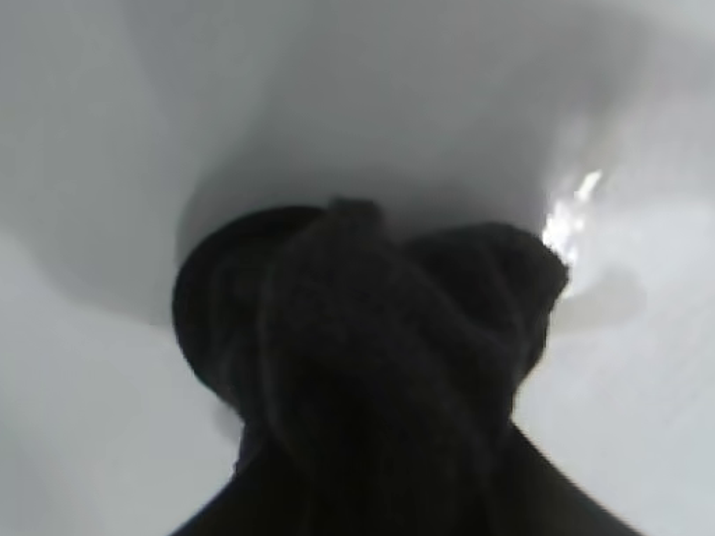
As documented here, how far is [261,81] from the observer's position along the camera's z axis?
10.9cm

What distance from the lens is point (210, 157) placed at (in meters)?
0.117

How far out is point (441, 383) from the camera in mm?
94

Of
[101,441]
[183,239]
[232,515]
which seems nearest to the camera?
[232,515]

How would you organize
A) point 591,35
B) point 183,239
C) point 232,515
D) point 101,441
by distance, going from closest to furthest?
1. point 232,515
2. point 591,35
3. point 183,239
4. point 101,441

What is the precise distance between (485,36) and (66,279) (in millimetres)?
86

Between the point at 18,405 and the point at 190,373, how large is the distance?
0.126 feet

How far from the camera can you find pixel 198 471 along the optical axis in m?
0.163

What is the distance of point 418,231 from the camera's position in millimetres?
126

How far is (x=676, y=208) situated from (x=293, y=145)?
2.53 inches

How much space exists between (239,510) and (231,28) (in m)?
0.067

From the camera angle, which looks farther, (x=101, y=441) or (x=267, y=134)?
(x=101, y=441)

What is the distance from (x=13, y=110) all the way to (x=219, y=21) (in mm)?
38

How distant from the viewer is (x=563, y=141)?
11.4 cm

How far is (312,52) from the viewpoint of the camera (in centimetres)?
10.6

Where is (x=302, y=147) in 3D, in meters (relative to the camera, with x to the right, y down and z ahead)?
(-0.009, -0.020, 0.116)

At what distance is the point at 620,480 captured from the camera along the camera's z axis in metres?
0.160

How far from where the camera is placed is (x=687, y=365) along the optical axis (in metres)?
0.139

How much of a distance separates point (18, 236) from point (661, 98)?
111mm

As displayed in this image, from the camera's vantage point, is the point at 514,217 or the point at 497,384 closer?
the point at 497,384

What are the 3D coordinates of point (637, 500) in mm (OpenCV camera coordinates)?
(63, 52, 163)

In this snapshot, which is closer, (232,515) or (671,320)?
(232,515)

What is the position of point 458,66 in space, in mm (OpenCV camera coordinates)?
(15, -31, 108)
